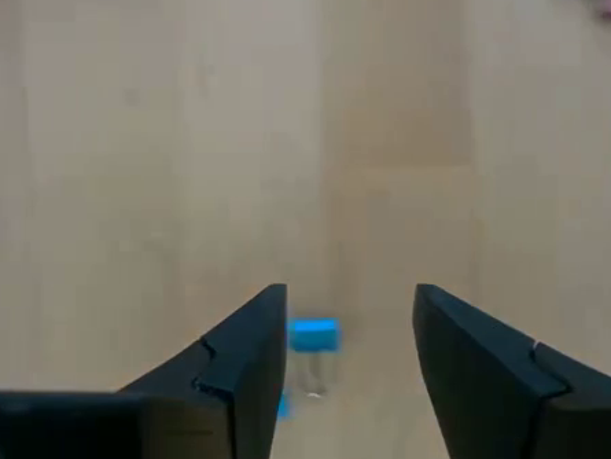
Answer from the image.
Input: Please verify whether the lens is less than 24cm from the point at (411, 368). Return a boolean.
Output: True
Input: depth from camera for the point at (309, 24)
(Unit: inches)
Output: 5.7in.
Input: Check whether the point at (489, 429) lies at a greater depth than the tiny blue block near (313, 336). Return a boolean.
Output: False
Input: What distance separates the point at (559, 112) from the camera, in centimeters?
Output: 14.8cm.
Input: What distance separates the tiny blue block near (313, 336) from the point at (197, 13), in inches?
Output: 4.4in.
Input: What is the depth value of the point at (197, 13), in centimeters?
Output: 14.5cm.
